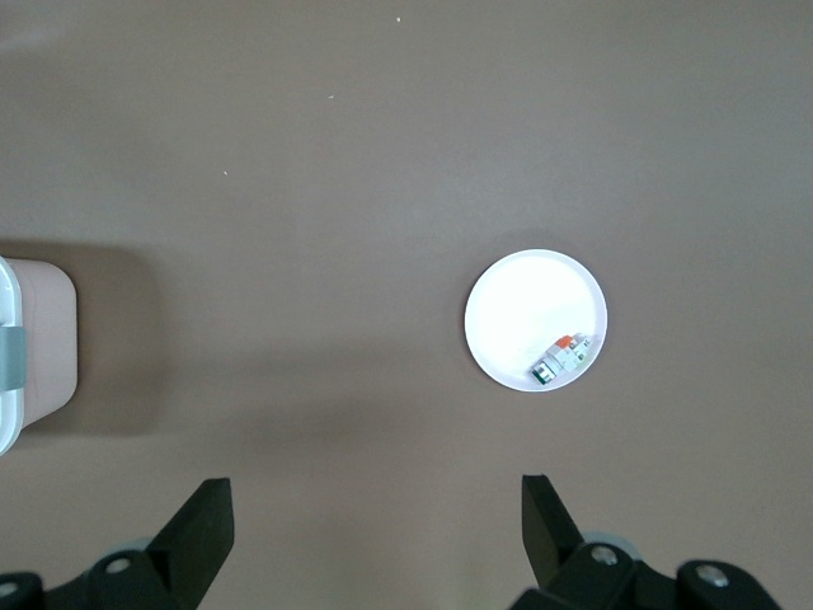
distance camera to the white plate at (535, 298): 25.3 inches
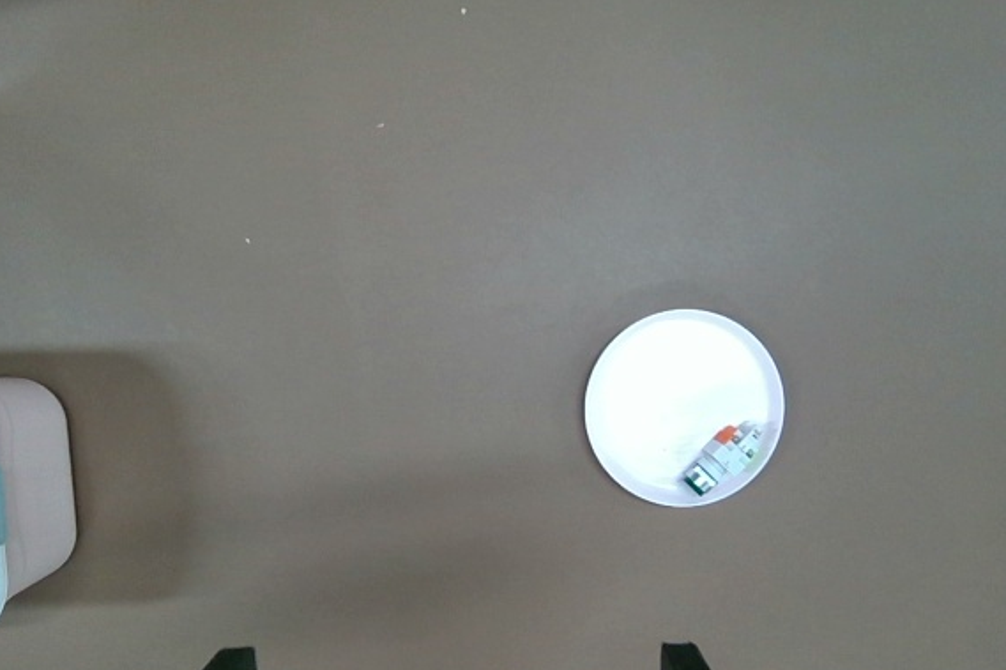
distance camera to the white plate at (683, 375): 25.4 inches
